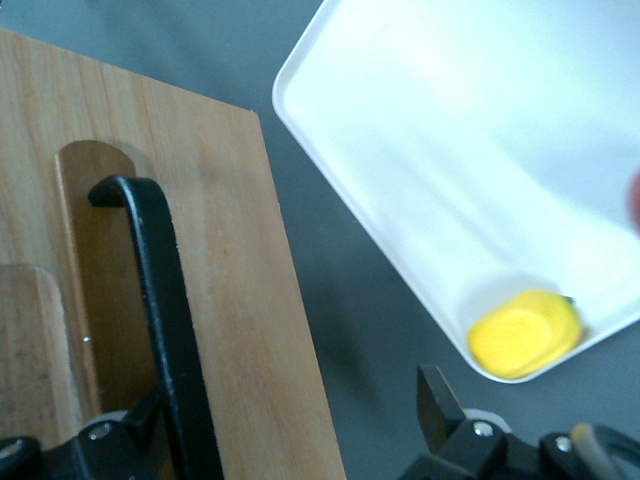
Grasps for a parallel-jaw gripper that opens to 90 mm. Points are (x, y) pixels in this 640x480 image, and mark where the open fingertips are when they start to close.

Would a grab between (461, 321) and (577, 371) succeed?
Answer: Yes

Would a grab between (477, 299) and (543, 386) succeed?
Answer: Yes

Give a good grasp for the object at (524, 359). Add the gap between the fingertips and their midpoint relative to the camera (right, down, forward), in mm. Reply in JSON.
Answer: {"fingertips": [[490, 293], [557, 375]], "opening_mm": 74, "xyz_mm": [153, 72, 297]}

